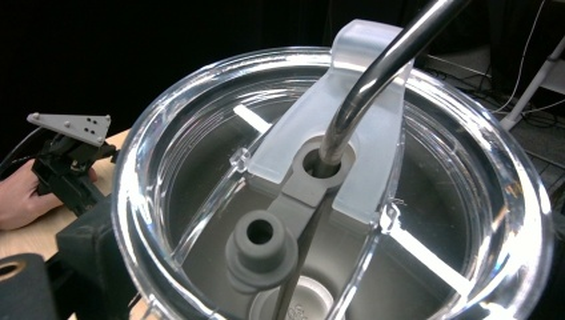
From where the picture was taken, the spot at pixel (36, 199) is about 14.5 inches away.
The spot at pixel (105, 38) has a depth from the camera of 39.5 inches.
Out of the spot at pixel (65, 210) and the spot at pixel (164, 79), the one further from the camera is the spot at pixel (164, 79).
